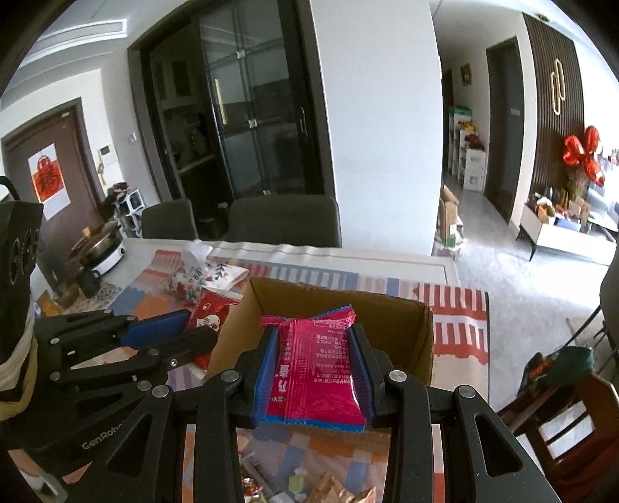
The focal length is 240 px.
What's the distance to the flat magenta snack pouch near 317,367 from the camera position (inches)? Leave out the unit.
4
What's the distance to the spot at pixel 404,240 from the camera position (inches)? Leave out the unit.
54
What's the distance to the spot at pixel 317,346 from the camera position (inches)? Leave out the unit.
5
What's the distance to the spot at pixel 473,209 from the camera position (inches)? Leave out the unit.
89
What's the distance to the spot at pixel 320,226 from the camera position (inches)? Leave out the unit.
26
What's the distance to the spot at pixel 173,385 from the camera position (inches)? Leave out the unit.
13
